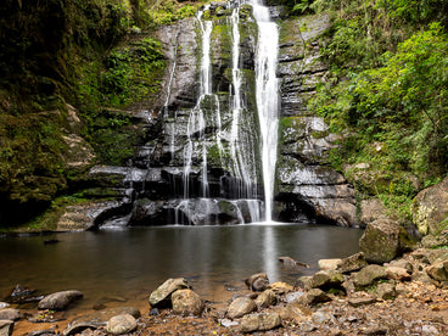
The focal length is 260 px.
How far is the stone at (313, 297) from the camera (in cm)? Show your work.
Opposite edges: (295, 301), (327, 293)
True span ≈ 38.5 cm
Apparent span = √((327 − 295)² + (301 − 293)²) = 33 px
Distance from the camera = focal length × true span / apparent span = 260 × 38.5 / 33 = 303.3 cm
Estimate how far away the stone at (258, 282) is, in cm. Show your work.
Opposite edges: (244, 282), (269, 282)
True span ≈ 37.7 cm
Apparent span = 269 − 244 = 25 px
Distance from the camera = focal length × true span / apparent span = 260 × 37.7 / 25 = 392.1 cm
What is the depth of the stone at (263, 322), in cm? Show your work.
Opposite edges: (239, 324), (281, 319)
True span ≈ 40.4 cm
Apparent span = √((281 − 239)² + (324 − 319)²) = 42 px
Distance from the camera = focal length × true span / apparent span = 260 × 40.4 / 42 = 250.1 cm
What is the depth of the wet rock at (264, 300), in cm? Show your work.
Opposite edges: (255, 303), (276, 294)
True span ≈ 27.4 cm
Apparent span = √((276 − 255)² + (303 − 294)²) = 23 px
Distance from the camera = focal length × true span / apparent span = 260 × 27.4 / 23 = 309.7 cm
